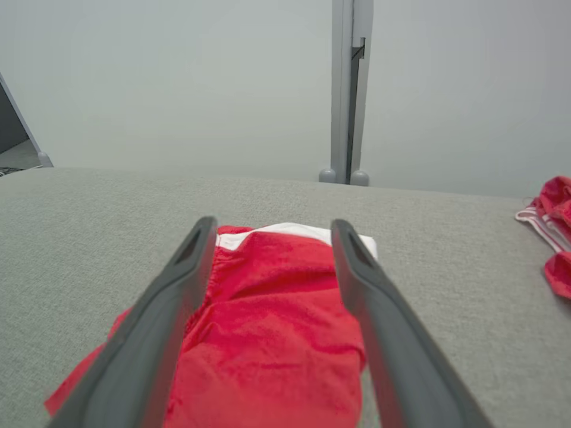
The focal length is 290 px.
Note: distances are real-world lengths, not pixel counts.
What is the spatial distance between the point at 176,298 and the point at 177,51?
2.257 feet

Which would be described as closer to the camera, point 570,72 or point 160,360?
point 160,360

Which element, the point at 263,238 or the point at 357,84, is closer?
the point at 263,238

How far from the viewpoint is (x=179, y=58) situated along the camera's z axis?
0.620m

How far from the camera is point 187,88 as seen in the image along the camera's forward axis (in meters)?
0.656

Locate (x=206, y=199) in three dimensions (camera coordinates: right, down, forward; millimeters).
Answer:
(-97, -19, 353)

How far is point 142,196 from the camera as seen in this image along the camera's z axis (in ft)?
1.214

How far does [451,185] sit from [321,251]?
1.737 ft

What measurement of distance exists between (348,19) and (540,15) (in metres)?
0.285

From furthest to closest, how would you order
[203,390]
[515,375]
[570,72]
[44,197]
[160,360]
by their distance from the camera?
[570,72], [44,197], [515,375], [203,390], [160,360]

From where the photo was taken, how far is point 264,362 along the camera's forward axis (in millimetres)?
141

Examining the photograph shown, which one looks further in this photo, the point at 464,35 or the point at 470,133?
the point at 470,133

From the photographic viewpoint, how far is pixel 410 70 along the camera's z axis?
50.9cm

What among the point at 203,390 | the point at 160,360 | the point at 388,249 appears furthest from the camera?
the point at 388,249

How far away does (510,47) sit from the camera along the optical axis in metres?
0.450

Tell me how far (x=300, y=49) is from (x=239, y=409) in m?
0.577

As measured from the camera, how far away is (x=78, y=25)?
64.6 centimetres

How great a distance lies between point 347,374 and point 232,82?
613mm

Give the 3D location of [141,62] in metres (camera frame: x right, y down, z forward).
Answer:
(-0.333, -0.352, 0.653)

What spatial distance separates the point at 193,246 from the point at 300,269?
0.318ft

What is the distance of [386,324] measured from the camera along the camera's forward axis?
2.65 inches

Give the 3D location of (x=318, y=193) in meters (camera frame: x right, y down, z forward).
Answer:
(0.040, -0.026, 0.353)

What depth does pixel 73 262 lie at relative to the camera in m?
0.262
